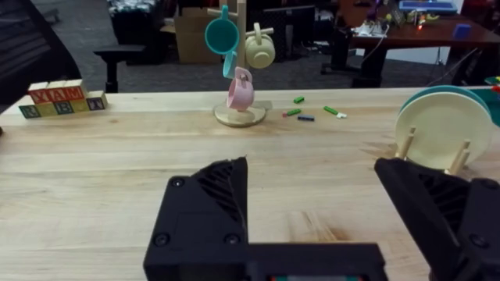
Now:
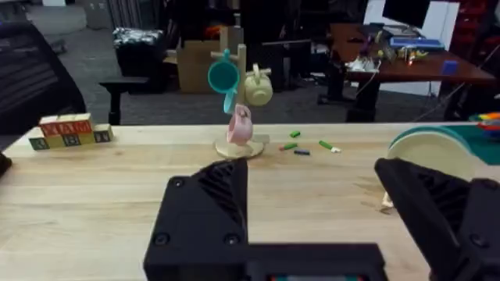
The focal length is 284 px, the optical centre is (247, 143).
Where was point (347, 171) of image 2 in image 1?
[353, 137]
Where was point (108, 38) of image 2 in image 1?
[104, 7]
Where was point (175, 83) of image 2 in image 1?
[174, 54]
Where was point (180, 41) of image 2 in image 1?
[177, 9]
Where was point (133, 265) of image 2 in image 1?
[130, 233]
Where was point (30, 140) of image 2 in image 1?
[21, 107]
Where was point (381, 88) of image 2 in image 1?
[387, 56]
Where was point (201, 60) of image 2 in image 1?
[200, 28]
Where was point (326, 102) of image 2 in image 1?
[330, 72]
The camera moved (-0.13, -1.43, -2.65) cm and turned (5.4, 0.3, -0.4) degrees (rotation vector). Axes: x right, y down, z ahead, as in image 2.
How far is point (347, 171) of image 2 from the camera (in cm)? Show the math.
Same point in image 1: (353, 137)
Lens distortion: small
Corrected for the turn = (353, 137) rotated by (-5.4, -0.3, 0.4) degrees = (352, 165)
Disparity in y = 165 - 171 = -6 px, too small to triangulate
Estimated depth: about 53.4 cm
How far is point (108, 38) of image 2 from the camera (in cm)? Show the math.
Same point in image 1: (104, 7)
Lens distortion: small
Corrected for the turn = (104, 7) rotated by (-5.4, -0.3, 0.4) degrees = (109, 37)
Disparity in x = 109 - 108 = 1 px, too small to triangulate
Estimated depth: about 580.1 cm
